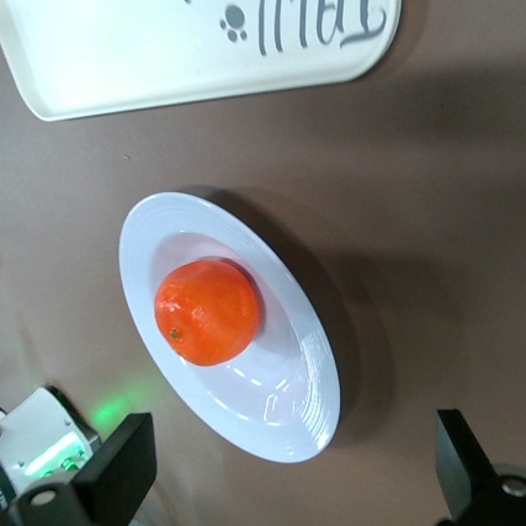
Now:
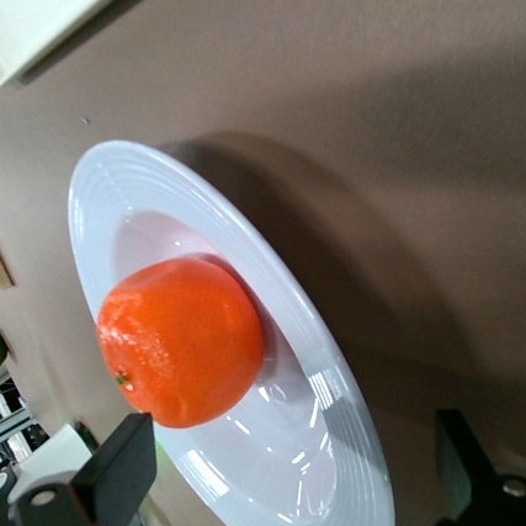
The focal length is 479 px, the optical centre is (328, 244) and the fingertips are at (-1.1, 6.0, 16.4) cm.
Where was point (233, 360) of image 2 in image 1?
[246, 323]
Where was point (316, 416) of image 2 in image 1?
[295, 355]
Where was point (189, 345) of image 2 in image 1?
[220, 314]
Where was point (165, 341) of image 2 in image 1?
[208, 312]
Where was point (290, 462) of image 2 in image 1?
[273, 388]
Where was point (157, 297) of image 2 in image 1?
[201, 286]
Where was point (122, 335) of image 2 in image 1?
[180, 308]
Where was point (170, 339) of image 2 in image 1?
[211, 311]
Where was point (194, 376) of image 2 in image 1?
[222, 333]
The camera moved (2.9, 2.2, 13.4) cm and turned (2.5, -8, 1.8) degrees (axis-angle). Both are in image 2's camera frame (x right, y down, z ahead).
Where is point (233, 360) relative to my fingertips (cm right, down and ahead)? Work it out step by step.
In image 1: (246, 323)
Lens distortion: small
Corrected for the turn = (246, 323) rotated by (-2.5, 8, -1.8) degrees = (316, 345)
Parallax in x = 316 - 233 = 83 px
Pixels from centre = 316 - 328 = -12 px
Depth = (focal length × move right - pixels from centre × move ahead) / parallax = (479 × 2.9 - (-12) × 13.4) / 83 = (1389.1 - (-160.8)) / 83 = 1549.9 / 83 = 18.7 cm
Right of the camera = (x - centre x) × depth / focal length = (233 - 328) × 18.7 / 479 = -3.7 cm
Down from the camera = (y - centre y) × depth / focal length = (360 - 244) × 18.7 / 479 = 4.5 cm
Offset = (right, down, depth) - fingertips = (-3.7, 4.5, 18.7) - (-1.1, 6.0, 16.4) = (-2.6, -1.5, 2.3) cm
If I closed now, would that point be between the fingertips? no
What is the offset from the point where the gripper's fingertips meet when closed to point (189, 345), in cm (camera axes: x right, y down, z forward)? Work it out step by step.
In image 1: (220, 314)
Lens distortion: small
Corrected for the turn = (220, 314) rotated by (-2.5, 8, -1.8) degrees = (291, 336)
Parallax in x = 291 - 189 = 102 px
Pixels from centre = 291 - 328 = -37 px
Depth = (focal length × move right - pixels from centre × move ahead) / parallax = (479 × 2.9 - (-37) × 13.4) / 102 = (1389.1 - (-495.8)) / 102 = 1884.9 / 102 = 18.5 cm
Right of the camera = (x - centre x) × depth / focal length = (189 - 328) × 18.5 / 479 = -5.4 cm
Down from the camera = (y - centre y) × depth / focal length = (345 - 244) × 18.5 / 479 = 3.9 cm
Offset = (right, down, depth) - fingertips = (-5.4, 3.9, 18.5) - (-1.1, 6.0, 16.4) = (-4.3, -2.1, 2.1) cm
If I closed now, would that point be between the fingertips? no
